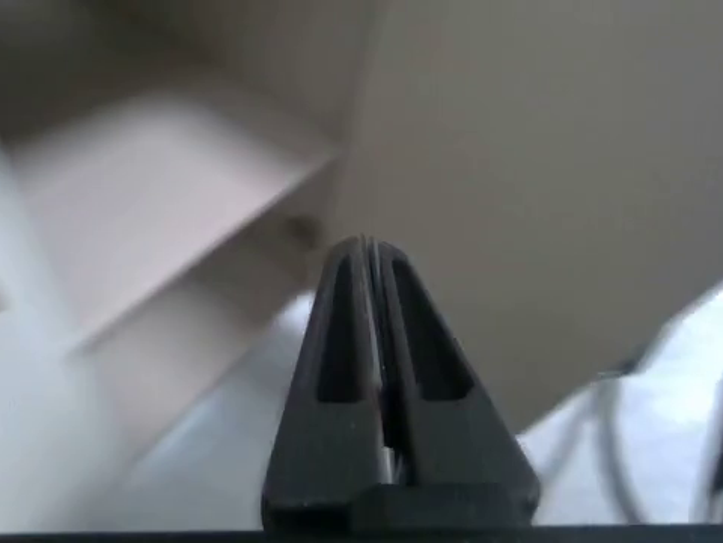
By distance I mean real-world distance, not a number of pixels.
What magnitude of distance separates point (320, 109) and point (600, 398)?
743 mm

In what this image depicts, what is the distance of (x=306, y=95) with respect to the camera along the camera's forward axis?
606 mm

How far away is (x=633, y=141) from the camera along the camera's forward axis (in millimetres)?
453

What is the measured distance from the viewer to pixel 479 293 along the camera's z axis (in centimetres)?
66.1

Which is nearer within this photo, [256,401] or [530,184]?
[530,184]

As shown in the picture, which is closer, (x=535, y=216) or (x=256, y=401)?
(x=535, y=216)

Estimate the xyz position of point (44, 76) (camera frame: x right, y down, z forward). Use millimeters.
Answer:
(-372, -229, 553)

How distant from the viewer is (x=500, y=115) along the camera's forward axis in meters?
0.50

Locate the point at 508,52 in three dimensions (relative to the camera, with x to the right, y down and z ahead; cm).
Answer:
(13.4, -20.1, 46.1)

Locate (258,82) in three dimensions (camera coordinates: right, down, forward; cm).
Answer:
(-13.4, -24.4, 63.1)

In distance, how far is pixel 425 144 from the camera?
56.1 cm

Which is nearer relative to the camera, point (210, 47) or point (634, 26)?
point (634, 26)

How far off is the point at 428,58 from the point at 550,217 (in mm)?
212

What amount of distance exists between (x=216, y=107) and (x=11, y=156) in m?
0.23

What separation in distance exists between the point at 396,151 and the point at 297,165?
4.67 inches

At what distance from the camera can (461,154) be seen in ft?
1.81

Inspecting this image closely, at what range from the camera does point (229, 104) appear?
60.4 cm

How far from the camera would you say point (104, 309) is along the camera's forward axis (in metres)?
0.39

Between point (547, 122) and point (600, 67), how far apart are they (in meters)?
0.07

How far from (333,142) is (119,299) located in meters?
0.34

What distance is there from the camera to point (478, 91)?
0.50m
